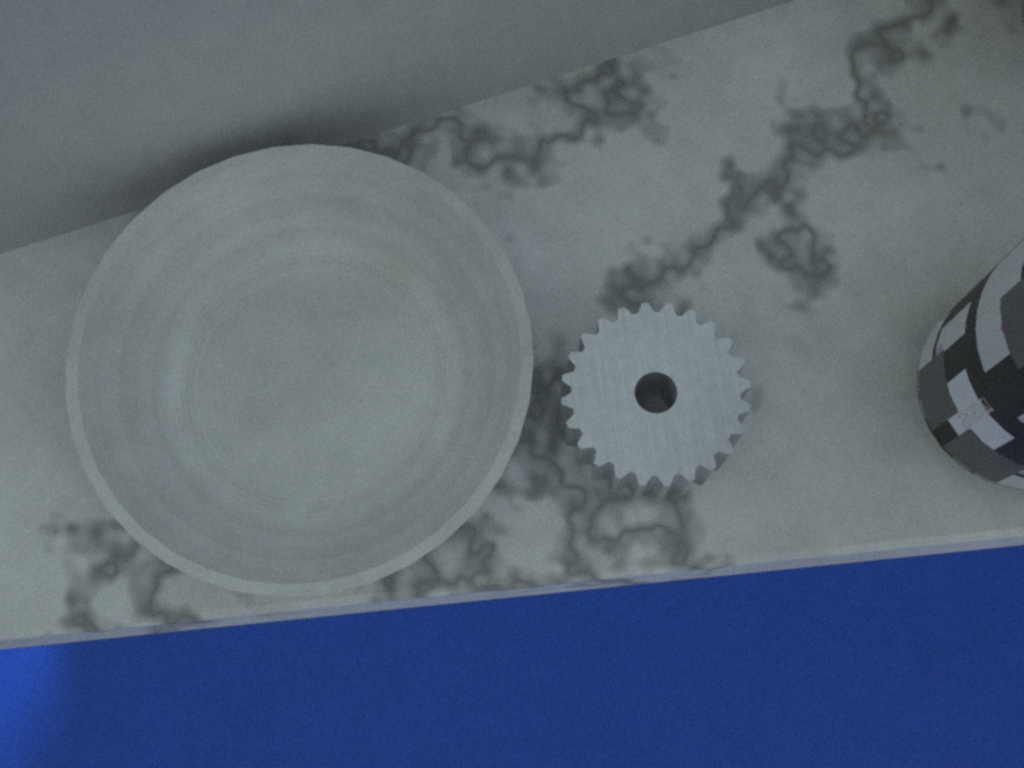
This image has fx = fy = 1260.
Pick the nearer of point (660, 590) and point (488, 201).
point (488, 201)
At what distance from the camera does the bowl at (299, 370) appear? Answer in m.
0.33
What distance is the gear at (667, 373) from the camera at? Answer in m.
0.31
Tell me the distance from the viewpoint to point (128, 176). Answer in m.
0.33
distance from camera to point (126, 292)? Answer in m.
0.32
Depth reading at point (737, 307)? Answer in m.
0.34
